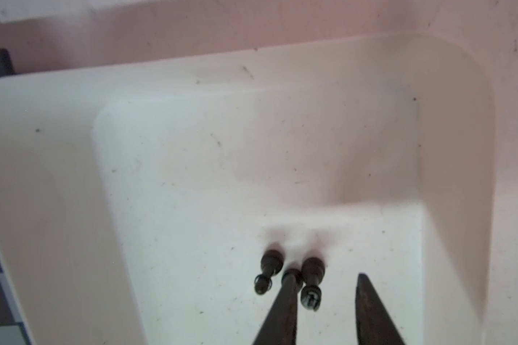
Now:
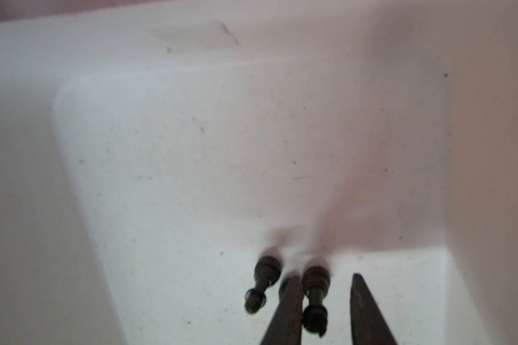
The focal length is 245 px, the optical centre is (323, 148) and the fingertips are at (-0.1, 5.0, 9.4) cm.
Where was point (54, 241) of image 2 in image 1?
[90, 238]
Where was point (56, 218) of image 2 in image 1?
[91, 219]
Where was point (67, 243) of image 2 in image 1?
[99, 241]
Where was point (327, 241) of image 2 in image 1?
[322, 236]
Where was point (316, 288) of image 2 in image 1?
[312, 274]
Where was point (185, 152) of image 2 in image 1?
[204, 162]
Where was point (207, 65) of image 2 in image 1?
[224, 92]
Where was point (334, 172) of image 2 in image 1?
[327, 177]
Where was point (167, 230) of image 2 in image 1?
[185, 229]
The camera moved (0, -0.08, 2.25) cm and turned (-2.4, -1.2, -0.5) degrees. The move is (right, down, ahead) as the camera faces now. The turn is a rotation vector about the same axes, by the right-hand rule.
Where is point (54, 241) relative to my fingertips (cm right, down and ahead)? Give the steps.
Match in image 1: (90, 238)
Lens distortion: small
Without the rotation = (90, 238) rotated by (2.4, 1.2, 0.5) degrees = (102, 223)
Parallax in x = 102 - 54 = 48 px
Pixels from centre = 102 - 323 = -221 px
Depth = (focal length × move right - pixels from centre × move ahead) / parallax = (245 × 0 - (-221) × 2.25) / 48 = (0 - (-497.25)) / 48 = 497.25 / 48 = 10.4 cm
Right of the camera ≈ -11.5 cm
Down from the camera ≈ 3.7 cm
Offset = (right, down, depth) - fingertips = (-11.5, 3.7, 10.4) - (-0.1, 5.0, 9.4) = (-11.4, -1.3, 1.0) cm
If I closed now, would that point be between the fingertips? no
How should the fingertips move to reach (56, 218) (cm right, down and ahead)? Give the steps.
Match in image 1: (91, 219)
Lens distortion: small
Without the rotation = (91, 219) rotated by (2.4, 1.2, 0.5) degrees = (102, 205)
Parallax in x = 102 - 56 = 46 px
Pixels from centre = 102 - 323 = -221 px
Depth = (focal length × move right - pixels from centre × move ahead) / parallax = (245 × 0 - (-221) × 2.25) / 46 = (0 - (-497.25)) / 46 = 497.25 / 46 = 10.8 cm
Right of the camera ≈ -11.8 cm
Down from the camera ≈ 2.9 cm
Offset = (right, down, depth) - fingertips = (-11.8, 2.9, 10.8) - (-0.1, 5.0, 9.4) = (-11.7, -2.1, 1.4) cm
If I closed now, would that point be between the fingertips? no
